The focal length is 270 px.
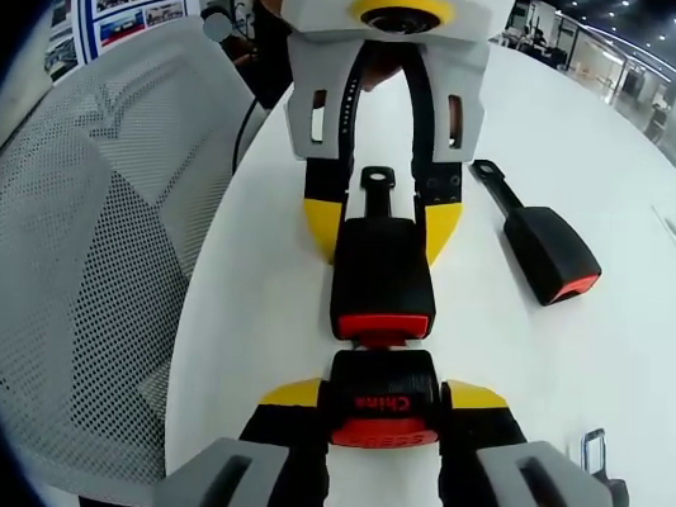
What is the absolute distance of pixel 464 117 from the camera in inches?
4.27

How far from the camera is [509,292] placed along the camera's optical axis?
0.507ft

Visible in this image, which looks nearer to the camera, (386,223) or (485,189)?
(386,223)

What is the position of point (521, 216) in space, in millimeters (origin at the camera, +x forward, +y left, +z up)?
(163, -133, 30)

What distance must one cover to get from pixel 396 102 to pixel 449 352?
1.162 ft

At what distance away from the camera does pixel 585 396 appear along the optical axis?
10.0 centimetres

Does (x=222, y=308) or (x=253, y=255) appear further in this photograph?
(x=253, y=255)

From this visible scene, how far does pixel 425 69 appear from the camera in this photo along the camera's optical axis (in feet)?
0.318

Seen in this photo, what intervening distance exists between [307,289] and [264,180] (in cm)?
13.0

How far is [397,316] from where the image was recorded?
0.120 m

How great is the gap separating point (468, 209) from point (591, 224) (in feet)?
0.505

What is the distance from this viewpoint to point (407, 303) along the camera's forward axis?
0.403 ft

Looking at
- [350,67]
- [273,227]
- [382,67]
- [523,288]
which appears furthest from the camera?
[273,227]

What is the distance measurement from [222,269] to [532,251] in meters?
0.219

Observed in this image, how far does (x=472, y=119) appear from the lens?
0.357ft

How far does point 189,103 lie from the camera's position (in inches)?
8.91

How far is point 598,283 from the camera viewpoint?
0.148 metres

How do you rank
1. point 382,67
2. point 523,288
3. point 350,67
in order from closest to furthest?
point 350,67 → point 382,67 → point 523,288

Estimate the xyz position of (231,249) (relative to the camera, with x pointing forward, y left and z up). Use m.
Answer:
(0.197, 0.082, 0.004)

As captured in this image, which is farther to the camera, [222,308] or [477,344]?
[222,308]

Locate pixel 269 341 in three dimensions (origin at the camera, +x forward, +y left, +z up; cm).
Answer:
(15.0, 4.1, -5.1)

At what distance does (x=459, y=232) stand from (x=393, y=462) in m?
0.163

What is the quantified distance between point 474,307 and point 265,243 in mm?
152
